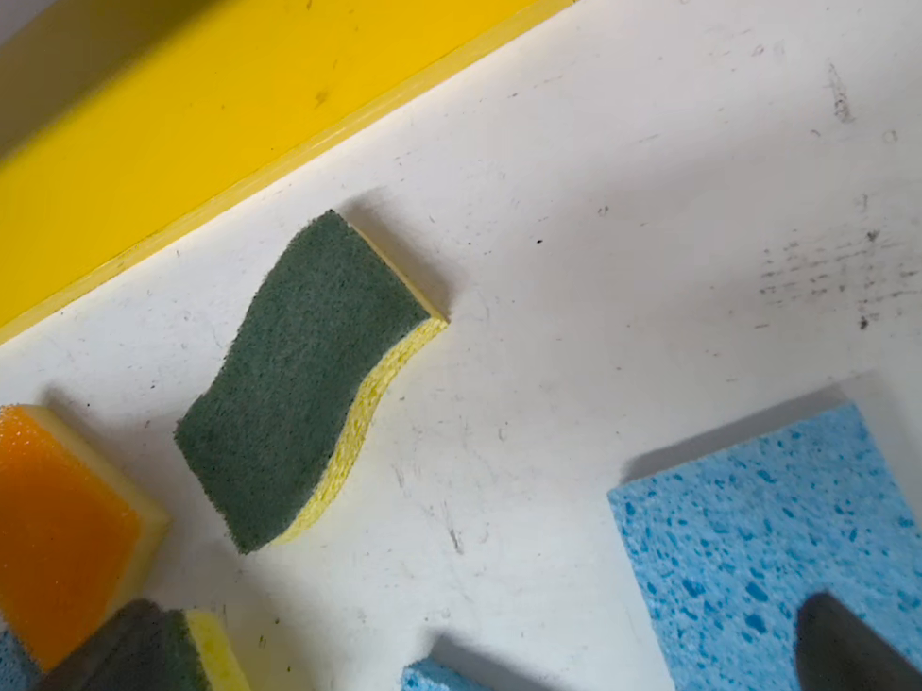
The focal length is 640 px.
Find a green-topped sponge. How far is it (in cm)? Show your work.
Pixel: (334, 322)
Opposite edges: (220, 511), (383, 259)
Size in pixels = √((383 − 220)² + (511 − 259)²) = 300 px
Real size ≈ 11.0 cm
Distance from the camera = focal length × real size / size in pixels = 640 × 11.0 / 300 = 23.5 cm
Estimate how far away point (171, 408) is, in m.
0.298
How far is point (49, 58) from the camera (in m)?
0.398
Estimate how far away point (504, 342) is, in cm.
23.7
